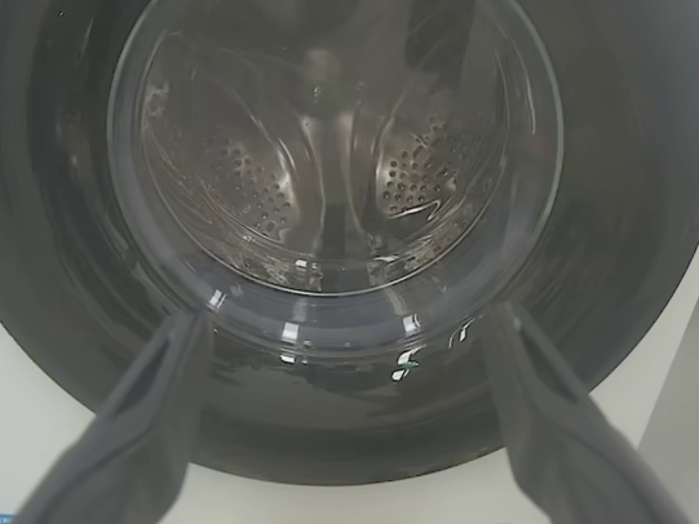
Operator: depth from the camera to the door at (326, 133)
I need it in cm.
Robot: approximately 46.4 centimetres
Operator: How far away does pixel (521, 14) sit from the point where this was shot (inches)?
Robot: approximately 15.1 inches
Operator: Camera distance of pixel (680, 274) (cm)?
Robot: approximately 42.9 centimetres
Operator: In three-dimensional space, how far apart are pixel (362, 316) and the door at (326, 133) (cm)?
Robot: approximately 15.1 centimetres
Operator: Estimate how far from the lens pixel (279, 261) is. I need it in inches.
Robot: approximately 19.8 inches
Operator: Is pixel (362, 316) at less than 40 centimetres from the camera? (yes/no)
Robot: no
